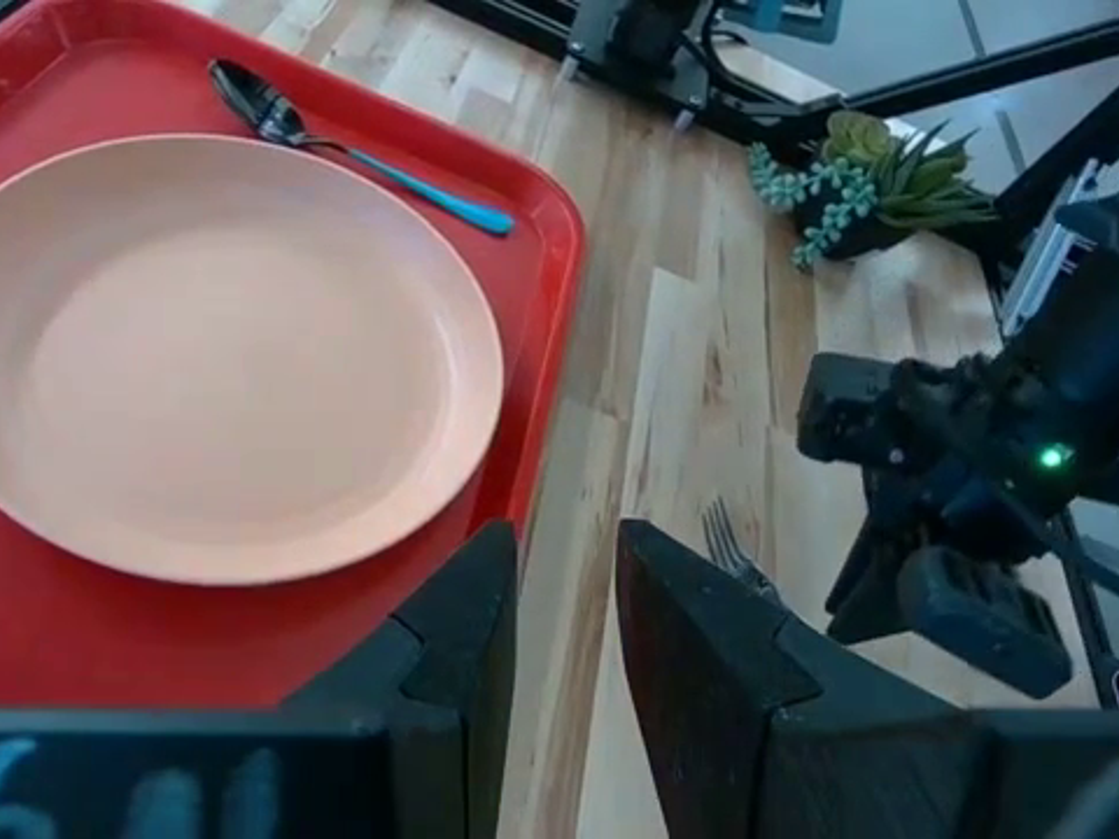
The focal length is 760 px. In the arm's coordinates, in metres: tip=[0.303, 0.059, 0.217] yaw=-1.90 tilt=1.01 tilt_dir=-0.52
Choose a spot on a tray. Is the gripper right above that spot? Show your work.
Tray: pixel (525, 374)
Spot straight below the gripper: (355, 819)
Gap right in the image ≈ 0.067 m
Gap up in the image ≈ 0.230 m
Image right, in the arm's axes = (cos(yaw), sin(yaw)) = (cos(-1.90), sin(-1.90)) = (-0.323, -0.946)
Image up, in the arm's axes = (-sin(yaw), cos(yaw)) = (0.946, -0.323)
Move = gap right · image right + gap up · image up = 0.067 · (-0.323, -0.946) + 0.230 · (0.946, -0.323) = (0.196, -0.138) m
Goal = tip + move = (0.303, 0.059) + (0.196, -0.138) = (0.499, -0.079) m
Length of the move = √(0.196² + (-0.138)²) = 0.240 m
Lined up (within 0.02 m)? 0.240 ≥ 0.02, so no
